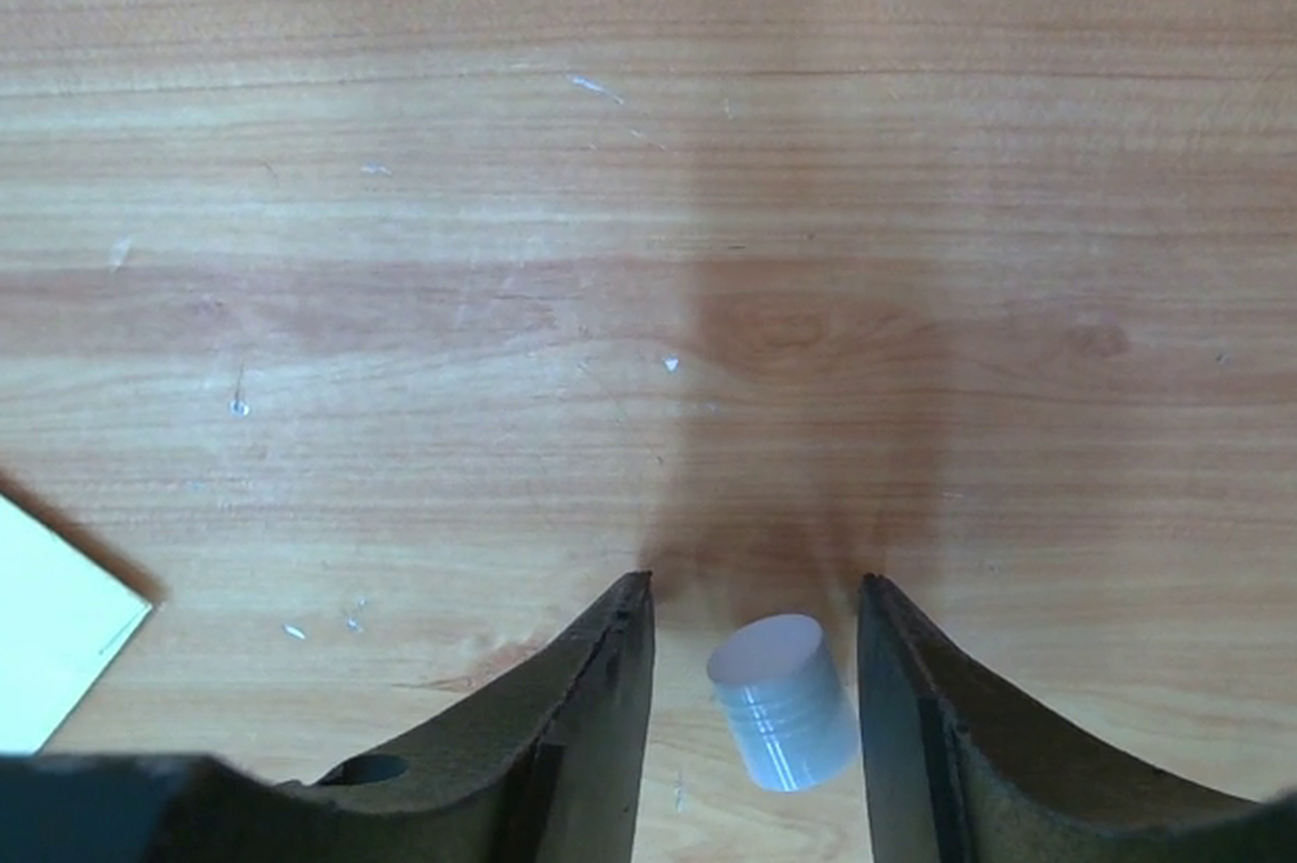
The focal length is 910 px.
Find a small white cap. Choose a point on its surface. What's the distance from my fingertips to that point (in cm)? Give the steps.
Where the fingertips would meet: at (753, 591), depth ≈ 14.9 cm
Small white cap: at (780, 691), depth ≈ 13.9 cm
Ahead = object depth − fingertip depth = 13.9 − 14.9 = -1.0 cm
Right of the fingertips ≈ 0.4 cm
Down from the fingertips ≈ 1.4 cm
Straight-line distance = √(ahead² + right² + down²) = √((-1.0)² + 0.4² + 1.4²) = 1.8 cm
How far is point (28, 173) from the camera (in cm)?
13.1
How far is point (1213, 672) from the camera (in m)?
0.15
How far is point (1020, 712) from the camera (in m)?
0.09
